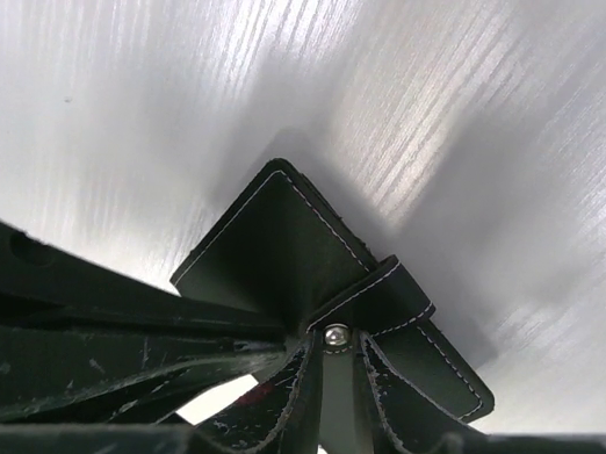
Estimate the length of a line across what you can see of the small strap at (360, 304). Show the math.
Physical size ≈ 1.8 cm
Opposite edges: (348, 288), (382, 334)
Size in pixels = √((382 - 348)² + (334 - 288)²) = 57 px
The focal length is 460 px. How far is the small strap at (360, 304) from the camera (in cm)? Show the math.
Distance from the camera = focal length · physical size / size in pixels = 460 · 1.8 / 57 = 14.5 cm
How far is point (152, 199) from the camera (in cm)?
17.6
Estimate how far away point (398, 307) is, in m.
0.140
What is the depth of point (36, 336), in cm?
9.1
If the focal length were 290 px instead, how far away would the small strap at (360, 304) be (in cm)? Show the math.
Distance from the camera = focal length · physical size / size in pixels = 290 · 1.8 / 57 = 9.2 cm
